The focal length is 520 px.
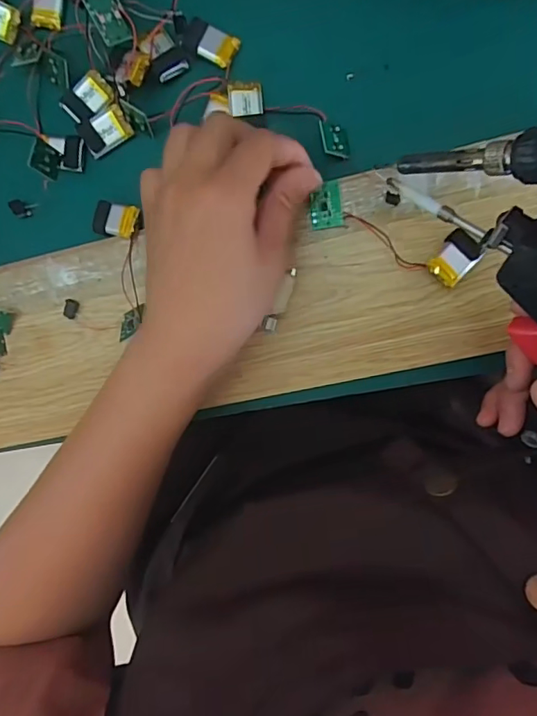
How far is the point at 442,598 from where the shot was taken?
244mm

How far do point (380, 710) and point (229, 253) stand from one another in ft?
0.69

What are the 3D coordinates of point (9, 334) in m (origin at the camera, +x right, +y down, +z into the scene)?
(-0.171, -0.015, 0.344)

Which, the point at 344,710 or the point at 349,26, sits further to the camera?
the point at 349,26

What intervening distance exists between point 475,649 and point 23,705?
211 millimetres

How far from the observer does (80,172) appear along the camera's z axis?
0.34 metres

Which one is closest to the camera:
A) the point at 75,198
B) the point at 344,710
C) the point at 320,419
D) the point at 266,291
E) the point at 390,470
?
the point at 344,710

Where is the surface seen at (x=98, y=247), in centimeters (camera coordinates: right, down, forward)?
(-11.0, -7.2, 33.6)

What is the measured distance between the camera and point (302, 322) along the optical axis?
12.55 inches

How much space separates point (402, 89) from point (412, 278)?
0.374 feet

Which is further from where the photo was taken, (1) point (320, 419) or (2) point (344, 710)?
(1) point (320, 419)

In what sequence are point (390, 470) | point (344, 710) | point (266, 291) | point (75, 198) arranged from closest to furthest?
1. point (344, 710)
2. point (266, 291)
3. point (390, 470)
4. point (75, 198)

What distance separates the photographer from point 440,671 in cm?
22.4

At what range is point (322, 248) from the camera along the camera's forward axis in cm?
31.3

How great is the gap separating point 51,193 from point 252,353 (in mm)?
169

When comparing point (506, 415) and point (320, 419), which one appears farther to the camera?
point (320, 419)

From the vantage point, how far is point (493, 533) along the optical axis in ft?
0.82

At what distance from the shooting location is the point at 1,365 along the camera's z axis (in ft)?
1.14

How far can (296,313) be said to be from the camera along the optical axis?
31.9 centimetres

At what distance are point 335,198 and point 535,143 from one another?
135 mm

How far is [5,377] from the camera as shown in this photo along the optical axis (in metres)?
0.35

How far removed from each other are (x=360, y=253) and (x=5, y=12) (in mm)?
270

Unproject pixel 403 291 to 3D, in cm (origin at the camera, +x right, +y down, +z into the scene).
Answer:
(8.1, -4.0, 31.1)
